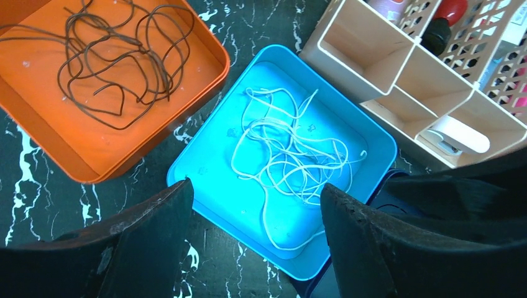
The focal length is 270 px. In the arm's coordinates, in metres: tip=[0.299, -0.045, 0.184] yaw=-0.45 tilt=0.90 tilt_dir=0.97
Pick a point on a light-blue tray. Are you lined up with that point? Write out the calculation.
Light-blue tray: at (227, 195)
Going straight down, the gripper lands at: (229, 168)
Error right in the image ≈ -0.002 m
Error up in the image ≈ -0.033 m
Image right, in the arm's axes = (cos(yaw), sin(yaw)) = (cos(-0.45), sin(-0.45)) = (0.900, -0.435)
Image up, in the arm's axes = (-sin(yaw), cos(yaw)) = (0.435, 0.900)
Move = error right · image right + error up · image up = -0.002 · (0.900, -0.435) + (-0.033) · (0.435, 0.900) = (-0.016, -0.029) m
Target = tip + move = (0.299, -0.045) + (-0.016, -0.029) = (0.283, -0.074) m
Length of the move = √((-0.016)² + (-0.029)²) = 0.033 m
Lined up (within 0.02 m)? 0.033 ≥ 0.02, so no
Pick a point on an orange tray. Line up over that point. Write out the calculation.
Orange tray: at (94, 151)
Going straight down, the gripper lands at: (229, 168)
Error right in the image ≈ -0.146 m
Error up in the image ≈ 0.019 m
Image right, in the arm's axes = (cos(yaw), sin(yaw)) = (cos(-0.45), sin(-0.45)) = (0.900, -0.435)
Image up, in the arm's axes = (-sin(yaw), cos(yaw)) = (0.435, 0.900)
Move = error right · image right + error up · image up = -0.146 · (0.900, -0.435) + 0.019 · (0.435, 0.900) = (-0.123, 0.081) m
Target = tip + move = (0.299, -0.045) + (-0.123, 0.081) = (0.176, 0.036) m
Length of the move = √((-0.123)² + 0.081²) = 0.147 m
Lined up to begin with (within 0.02 m)? 0.147 ≥ 0.02, so no
